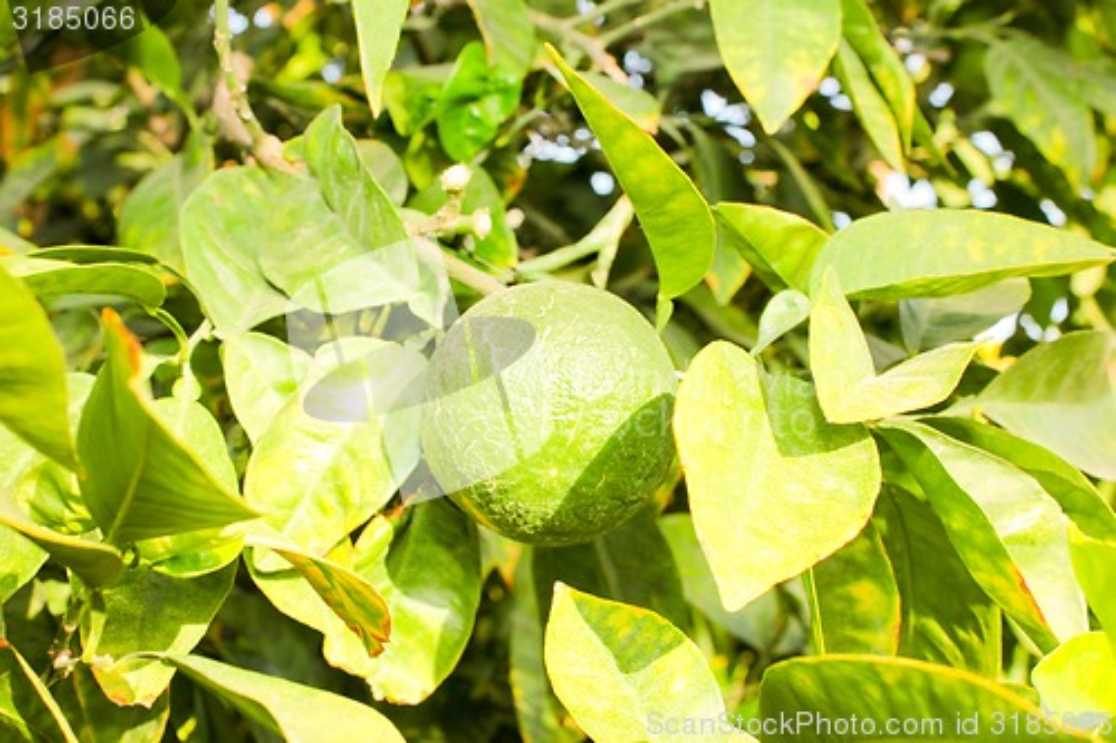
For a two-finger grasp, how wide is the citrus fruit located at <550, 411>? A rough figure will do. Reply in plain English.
From the image, the width of the citrus fruit located at <550, 411> is estimated at 7 centimeters.

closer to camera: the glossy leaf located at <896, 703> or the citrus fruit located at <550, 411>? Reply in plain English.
Looking at the glossy leaf located at <896, 703> and the citrus fruit located at <550, 411>, the camera sits closer to the glossy leaf.

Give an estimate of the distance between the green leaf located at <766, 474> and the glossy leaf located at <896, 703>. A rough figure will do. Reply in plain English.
A straight line from the green leaf located at <766, 474> to the glossy leaf located at <896, 703> would be 7 centimeters long.

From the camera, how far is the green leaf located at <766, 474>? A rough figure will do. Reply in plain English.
Relative to the camera, the green leaf located at <766, 474> sits at a depth of 51 centimeters.

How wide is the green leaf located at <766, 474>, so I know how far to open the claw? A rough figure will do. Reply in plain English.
In reality, the green leaf located at <766, 474> is 5 centimeters wide.

